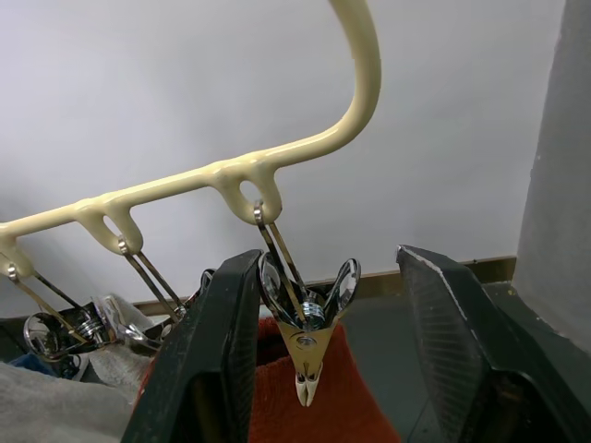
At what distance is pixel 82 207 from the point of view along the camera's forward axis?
12.9cm

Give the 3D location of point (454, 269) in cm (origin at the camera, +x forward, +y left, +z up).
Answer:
(7.9, -3.4, -1.1)

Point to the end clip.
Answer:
(308, 337)

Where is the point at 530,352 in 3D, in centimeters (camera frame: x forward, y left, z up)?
(6.2, -4.0, -2.3)

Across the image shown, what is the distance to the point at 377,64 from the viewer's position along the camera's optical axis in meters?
0.085

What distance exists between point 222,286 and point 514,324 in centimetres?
5.8

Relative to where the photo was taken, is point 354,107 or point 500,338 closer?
point 500,338

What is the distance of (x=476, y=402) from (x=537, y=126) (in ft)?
2.712

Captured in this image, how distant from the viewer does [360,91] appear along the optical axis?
91 millimetres

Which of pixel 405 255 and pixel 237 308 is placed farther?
pixel 405 255

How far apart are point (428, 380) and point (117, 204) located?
0.113 m

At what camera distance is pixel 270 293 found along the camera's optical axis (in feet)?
0.349

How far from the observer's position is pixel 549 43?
640mm

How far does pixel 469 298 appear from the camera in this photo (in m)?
0.071

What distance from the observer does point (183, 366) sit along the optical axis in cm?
6.1

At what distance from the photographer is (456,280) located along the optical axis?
0.076 m

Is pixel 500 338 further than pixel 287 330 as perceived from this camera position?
No

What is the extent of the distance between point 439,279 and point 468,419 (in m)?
0.027
